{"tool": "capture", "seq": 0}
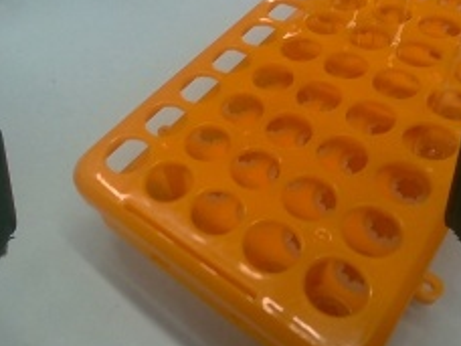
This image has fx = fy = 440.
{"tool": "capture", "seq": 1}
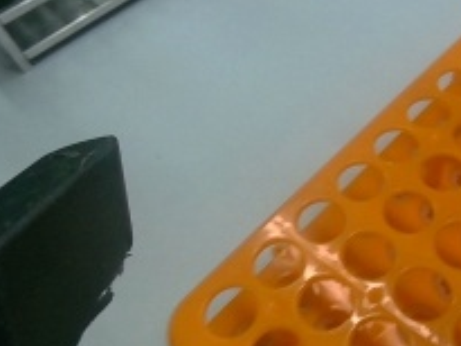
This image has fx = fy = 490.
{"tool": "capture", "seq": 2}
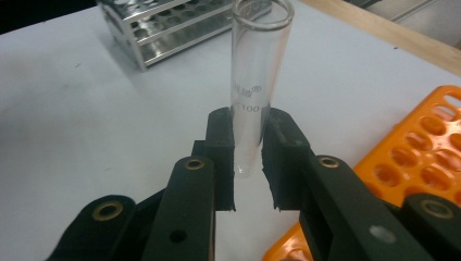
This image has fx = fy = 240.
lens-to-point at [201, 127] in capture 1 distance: 296mm
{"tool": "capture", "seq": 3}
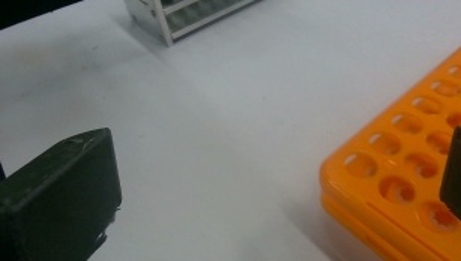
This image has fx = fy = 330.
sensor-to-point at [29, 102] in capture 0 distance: 267mm
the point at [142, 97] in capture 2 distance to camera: 283mm
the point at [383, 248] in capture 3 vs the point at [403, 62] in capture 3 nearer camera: the point at [383, 248] in capture 3
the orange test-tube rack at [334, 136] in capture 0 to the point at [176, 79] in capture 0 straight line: 74mm
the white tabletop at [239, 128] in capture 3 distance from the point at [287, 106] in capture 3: 48mm
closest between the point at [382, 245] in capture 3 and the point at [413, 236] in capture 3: the point at [413, 236] in capture 3
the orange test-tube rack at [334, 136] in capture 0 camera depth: 168mm
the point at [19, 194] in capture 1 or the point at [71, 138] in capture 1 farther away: the point at [71, 138] in capture 1
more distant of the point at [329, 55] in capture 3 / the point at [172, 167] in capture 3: the point at [329, 55] in capture 3
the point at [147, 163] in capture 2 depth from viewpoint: 230mm
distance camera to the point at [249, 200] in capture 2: 206mm
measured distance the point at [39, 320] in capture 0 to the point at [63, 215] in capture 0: 51mm
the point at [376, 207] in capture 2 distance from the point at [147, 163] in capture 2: 209mm
